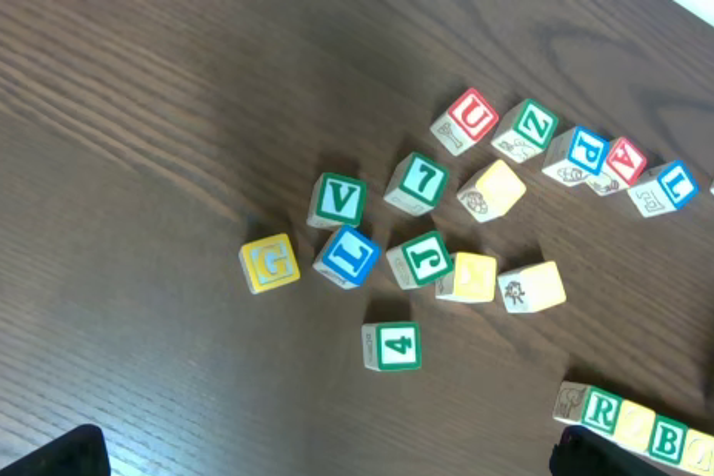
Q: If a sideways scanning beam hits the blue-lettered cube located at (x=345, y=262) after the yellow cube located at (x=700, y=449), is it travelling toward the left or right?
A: Left
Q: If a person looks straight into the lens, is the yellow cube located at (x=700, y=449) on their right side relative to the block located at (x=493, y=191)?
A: No
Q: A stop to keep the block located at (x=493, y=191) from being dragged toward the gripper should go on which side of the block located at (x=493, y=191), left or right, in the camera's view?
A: Left
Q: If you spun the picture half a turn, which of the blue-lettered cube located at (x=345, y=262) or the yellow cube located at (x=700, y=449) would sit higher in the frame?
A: The yellow cube
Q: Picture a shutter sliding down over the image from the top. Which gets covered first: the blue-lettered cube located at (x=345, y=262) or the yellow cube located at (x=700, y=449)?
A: The blue-lettered cube
